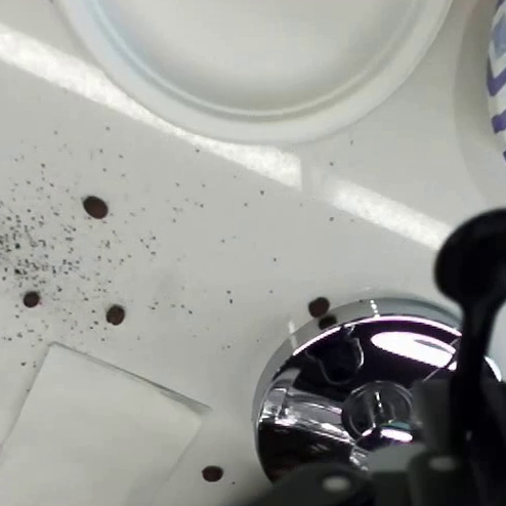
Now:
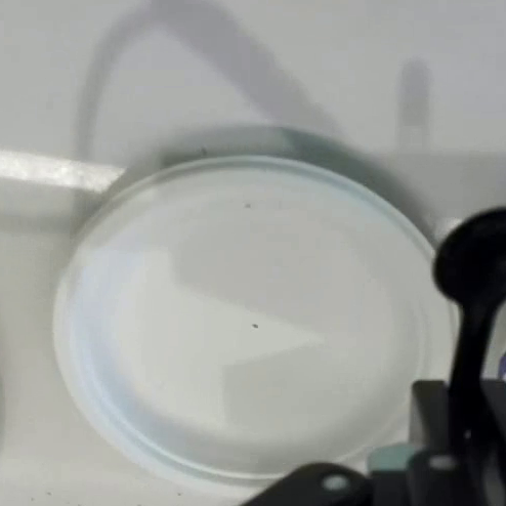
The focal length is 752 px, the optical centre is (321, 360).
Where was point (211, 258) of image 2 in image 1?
out of view
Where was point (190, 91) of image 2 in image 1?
out of view
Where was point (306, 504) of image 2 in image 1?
on the gripper
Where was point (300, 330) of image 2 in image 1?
out of view
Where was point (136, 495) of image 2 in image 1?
[56, 114]
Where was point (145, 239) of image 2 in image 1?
out of view
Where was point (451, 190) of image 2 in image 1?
out of view
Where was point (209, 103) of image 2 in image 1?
out of view
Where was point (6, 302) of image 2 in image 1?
out of view
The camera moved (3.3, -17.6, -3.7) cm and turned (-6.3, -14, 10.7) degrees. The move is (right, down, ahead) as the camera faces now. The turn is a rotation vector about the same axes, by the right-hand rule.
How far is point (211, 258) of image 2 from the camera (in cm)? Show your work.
In image 1: out of view, so can't triangulate
Depth ≈ 27.0 cm
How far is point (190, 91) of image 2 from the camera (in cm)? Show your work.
In image 1: out of view, so can't triangulate
Depth ≈ 23.8 cm
